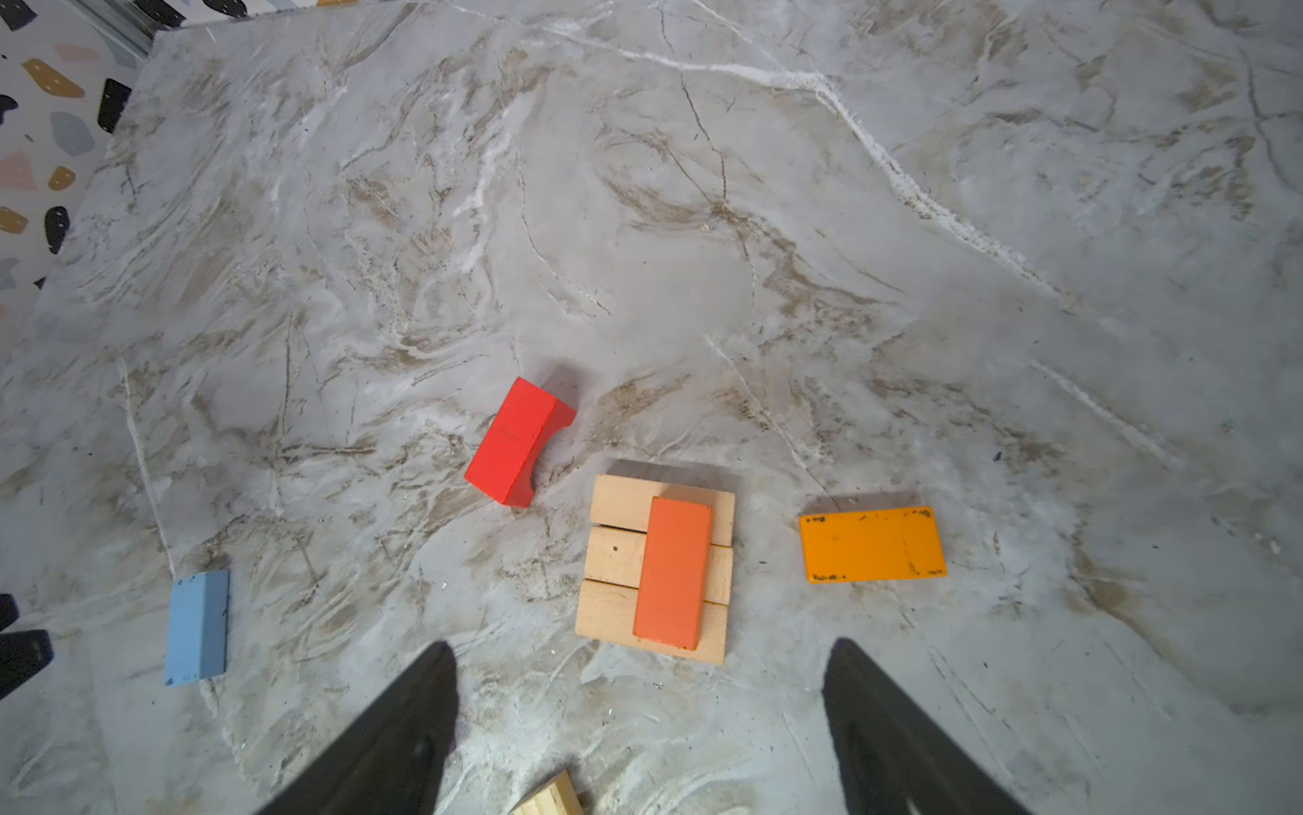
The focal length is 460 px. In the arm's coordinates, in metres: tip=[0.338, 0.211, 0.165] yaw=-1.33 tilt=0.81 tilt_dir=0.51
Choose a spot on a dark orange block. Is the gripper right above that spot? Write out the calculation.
Dark orange block: at (674, 571)
Where the gripper would land: (712, 603)
Offset right in the picture ~ -0.016 m
Offset up in the picture ~ 0.014 m
Picture right, in the arm's axes = (cos(yaw), sin(yaw)) = (cos(-1.33), sin(-1.33)) = (0.238, -0.971)
Picture up, in the arm's axes = (-sin(yaw), cos(yaw)) = (0.971, 0.238)
Move = offset right * picture right + offset up * picture up = -0.016 * (0.238, -0.971) + 0.014 * (0.971, 0.238) = (0.010, 0.019) m
Target = tip + move = (0.338, 0.211) + (0.010, 0.019) = (0.348, 0.230) m
Distance to move = sqrt(0.010**2 + 0.019**2) = 0.021 m
Lined up (within 0.02 m)? 0.021 >= 0.02, so no
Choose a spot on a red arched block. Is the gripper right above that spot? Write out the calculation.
Red arched block: at (518, 440)
Where the gripper would land: (712, 603)
Offset right in the picture ~ -0.099 m
Offset up in the picture ~ 0.077 m
Picture right, in the arm's axes = (cos(yaw), sin(yaw)) = (cos(-1.33), sin(-1.33)) = (0.238, -0.971)
Picture up, in the arm's axes = (-sin(yaw), cos(yaw)) = (0.971, 0.238)
Move = offset right * picture right + offset up * picture up = -0.099 * (0.238, -0.971) + 0.077 * (0.971, 0.238) = (0.051, 0.114) m
Target = tip + move = (0.338, 0.211) + (0.051, 0.114) = (0.389, 0.325) m
Distance to move = sqrt(0.051**2 + 0.114**2) = 0.125 m
Lined up (within 0.02 m)? 0.125 >= 0.02, so no
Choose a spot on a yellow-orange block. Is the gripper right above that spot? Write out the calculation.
Yellow-orange block: at (873, 544)
Where the gripper would land: (712, 603)
Offset right in the picture ~ 0.074 m
Offset up in the picture ~ 0.025 m
Picture right, in the arm's axes = (cos(yaw), sin(yaw)) = (cos(-1.33), sin(-1.33)) = (0.238, -0.971)
Picture up, in the arm's axes = (-sin(yaw), cos(yaw)) = (0.971, 0.238)
Move = offset right * picture right + offset up * picture up = 0.074 * (0.238, -0.971) + 0.025 * (0.971, 0.238) = (0.042, -0.066) m
Target = tip + move = (0.338, 0.211) + (0.042, -0.066) = (0.380, 0.145) m
Distance to move = sqrt(0.042**2 + (-0.066)**2) = 0.078 m
Lined up (within 0.02 m)? 0.078 >= 0.02, so no
